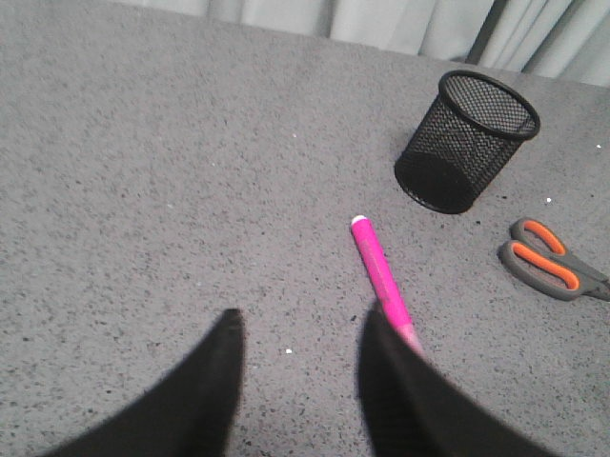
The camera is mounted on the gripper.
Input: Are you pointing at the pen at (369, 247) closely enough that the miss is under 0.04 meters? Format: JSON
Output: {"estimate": false}
